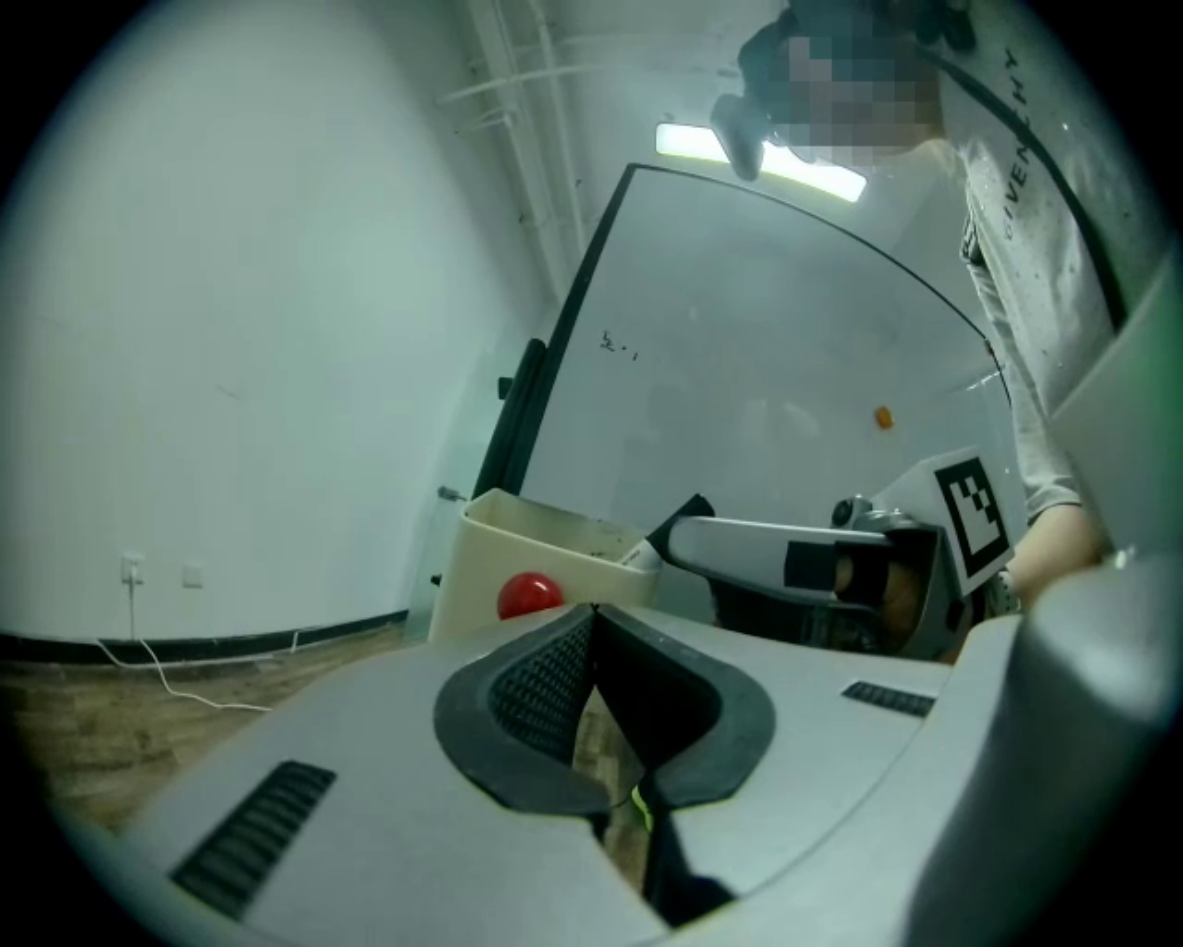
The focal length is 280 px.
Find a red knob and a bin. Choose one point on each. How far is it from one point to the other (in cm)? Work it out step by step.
Red knob: pixel (529, 598), depth ≈ 11.8 cm
Bin: pixel (538, 550), depth ≈ 13.8 cm
Difference in the image plane ≈ 1.7 cm
Depth difference = 13.8 − 11.8 = 2.0 cm
Straight-line distance = √(difference in the image plane² + depth difference²) = √(1.7² + 2.0²) = 2.6 cm
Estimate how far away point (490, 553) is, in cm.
13.8
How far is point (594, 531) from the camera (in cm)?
19.2
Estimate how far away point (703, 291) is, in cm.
32.0
